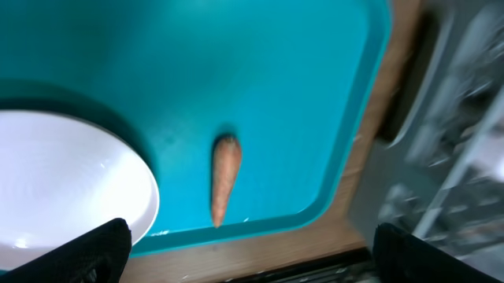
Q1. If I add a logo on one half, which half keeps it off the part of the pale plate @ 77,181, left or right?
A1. Right.

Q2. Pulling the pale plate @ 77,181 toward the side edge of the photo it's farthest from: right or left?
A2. Right.

